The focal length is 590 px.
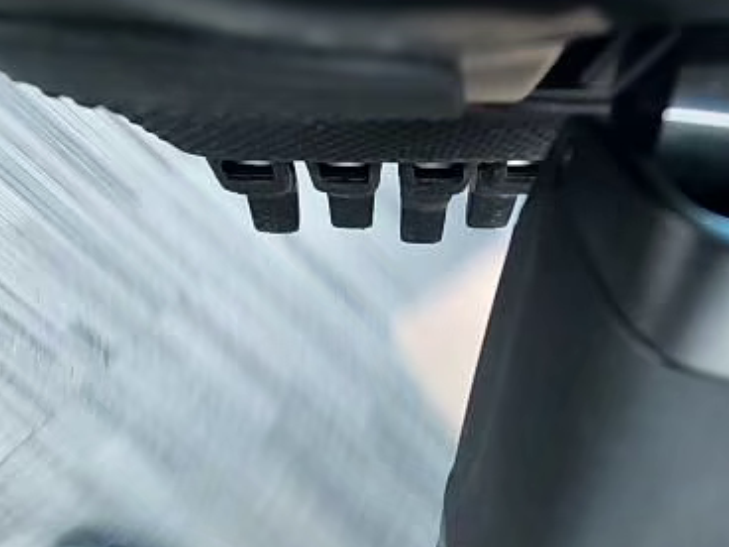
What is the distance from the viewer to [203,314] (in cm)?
61.5

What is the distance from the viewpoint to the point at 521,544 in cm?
5.9

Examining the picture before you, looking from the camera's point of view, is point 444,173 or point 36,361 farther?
point 36,361

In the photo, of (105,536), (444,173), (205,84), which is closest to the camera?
(205,84)

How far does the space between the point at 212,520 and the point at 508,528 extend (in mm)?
564

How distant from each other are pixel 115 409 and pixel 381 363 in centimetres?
27.5

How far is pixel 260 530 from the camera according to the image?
56.7 centimetres

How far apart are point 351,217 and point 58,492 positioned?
510 mm

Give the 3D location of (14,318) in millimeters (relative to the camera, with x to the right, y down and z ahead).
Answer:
(-323, 42, 559)

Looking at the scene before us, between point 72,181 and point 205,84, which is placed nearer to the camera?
point 205,84

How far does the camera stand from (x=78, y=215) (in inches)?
23.80

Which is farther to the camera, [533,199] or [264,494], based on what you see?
[264,494]

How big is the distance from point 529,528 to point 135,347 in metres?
0.58

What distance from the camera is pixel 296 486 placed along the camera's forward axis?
590mm

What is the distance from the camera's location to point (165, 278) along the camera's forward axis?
61.3cm

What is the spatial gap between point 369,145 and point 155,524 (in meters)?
0.56

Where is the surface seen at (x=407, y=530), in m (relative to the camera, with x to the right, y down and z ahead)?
(0.046, 0.277, 0.612)

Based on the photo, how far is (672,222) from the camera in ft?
0.15

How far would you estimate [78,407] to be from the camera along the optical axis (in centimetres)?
55.3

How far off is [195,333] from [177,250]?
8.9cm

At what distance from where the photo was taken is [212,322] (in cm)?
61.6

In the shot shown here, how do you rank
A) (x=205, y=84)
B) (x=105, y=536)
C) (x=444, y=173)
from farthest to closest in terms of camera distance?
1. (x=105, y=536)
2. (x=444, y=173)
3. (x=205, y=84)

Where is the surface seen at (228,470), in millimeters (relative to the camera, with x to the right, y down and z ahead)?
(-135, 196, 575)
